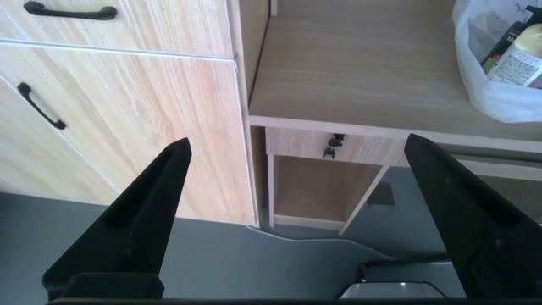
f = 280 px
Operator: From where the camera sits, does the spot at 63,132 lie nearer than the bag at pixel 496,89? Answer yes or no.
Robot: No
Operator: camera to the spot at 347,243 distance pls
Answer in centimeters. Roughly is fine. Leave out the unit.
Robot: 108
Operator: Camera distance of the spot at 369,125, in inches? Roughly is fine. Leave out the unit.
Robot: 19
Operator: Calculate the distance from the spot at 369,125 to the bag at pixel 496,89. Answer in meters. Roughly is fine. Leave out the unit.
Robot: 0.21
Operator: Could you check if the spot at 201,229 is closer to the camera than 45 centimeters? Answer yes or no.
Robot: No
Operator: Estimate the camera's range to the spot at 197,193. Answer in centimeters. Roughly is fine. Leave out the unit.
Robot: 84
